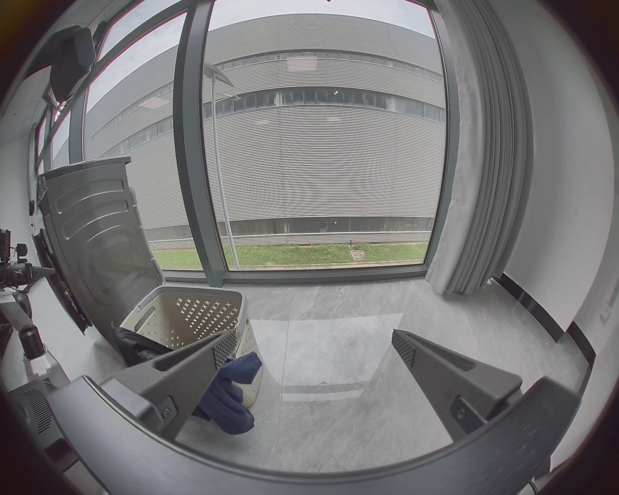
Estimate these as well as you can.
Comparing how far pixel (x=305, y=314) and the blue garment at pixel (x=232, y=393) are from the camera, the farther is pixel (x=305, y=314).
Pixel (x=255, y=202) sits 90.3 centimetres from the camera.
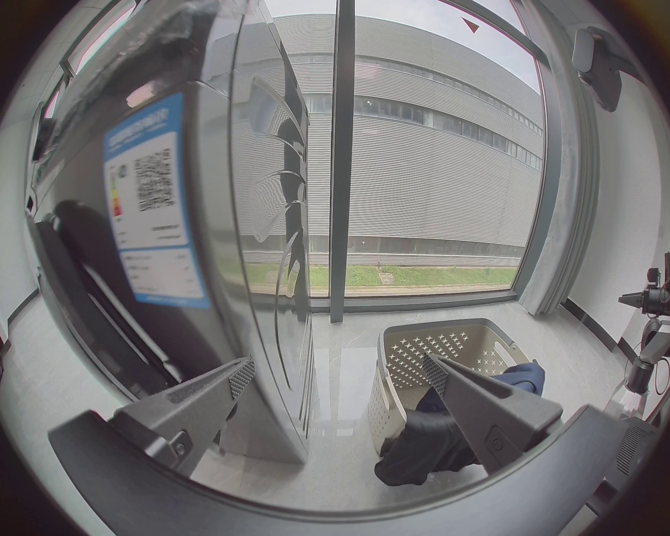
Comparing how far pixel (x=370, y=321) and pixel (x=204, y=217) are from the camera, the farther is pixel (x=370, y=321).
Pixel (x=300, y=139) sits 27.3 centimetres from the camera.
